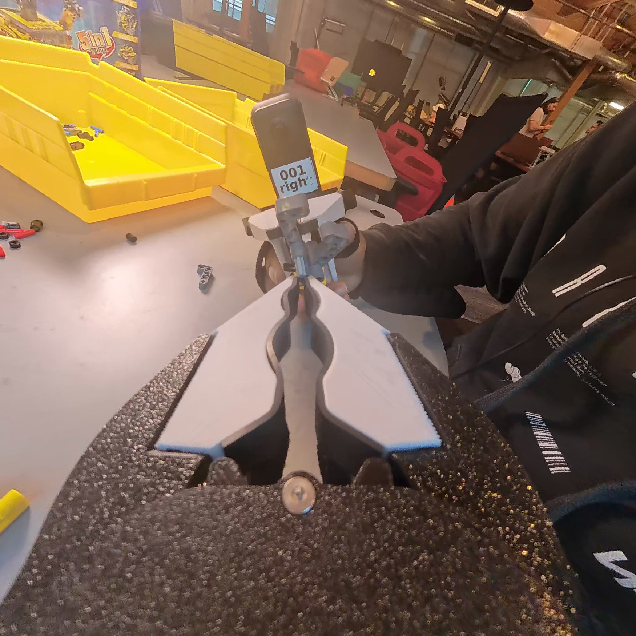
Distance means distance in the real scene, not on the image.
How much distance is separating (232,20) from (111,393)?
507.5 centimetres

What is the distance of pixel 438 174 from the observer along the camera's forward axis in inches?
39.22

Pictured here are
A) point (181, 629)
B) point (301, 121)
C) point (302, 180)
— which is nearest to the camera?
point (181, 629)

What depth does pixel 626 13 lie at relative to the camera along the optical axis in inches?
172.01

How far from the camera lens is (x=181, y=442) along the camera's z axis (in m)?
0.06

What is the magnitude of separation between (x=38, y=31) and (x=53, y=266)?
0.45 meters

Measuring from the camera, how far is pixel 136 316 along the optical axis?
0.24 meters

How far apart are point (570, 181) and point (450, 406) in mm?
332

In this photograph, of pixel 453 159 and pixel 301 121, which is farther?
pixel 453 159

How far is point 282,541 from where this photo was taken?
4.7 cm

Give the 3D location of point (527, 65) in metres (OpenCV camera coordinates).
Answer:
(3.534, -4.289, 4.974)

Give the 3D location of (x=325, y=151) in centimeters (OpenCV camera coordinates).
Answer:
(1.2, -32.7, 56.2)

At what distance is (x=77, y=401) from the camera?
182 mm

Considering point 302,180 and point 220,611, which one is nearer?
point 220,611

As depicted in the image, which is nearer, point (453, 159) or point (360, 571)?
point (360, 571)

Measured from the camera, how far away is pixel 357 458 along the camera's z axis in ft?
0.23

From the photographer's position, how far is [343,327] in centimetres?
10.1

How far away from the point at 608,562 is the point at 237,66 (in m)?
1.12

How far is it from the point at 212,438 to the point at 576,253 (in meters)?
0.32

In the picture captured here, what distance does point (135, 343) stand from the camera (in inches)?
8.84

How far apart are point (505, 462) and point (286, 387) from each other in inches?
7.64

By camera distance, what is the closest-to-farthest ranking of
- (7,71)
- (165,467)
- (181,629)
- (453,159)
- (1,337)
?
(181,629)
(165,467)
(1,337)
(7,71)
(453,159)

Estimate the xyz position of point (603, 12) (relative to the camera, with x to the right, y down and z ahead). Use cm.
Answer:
(427.4, -460.0, 443.1)
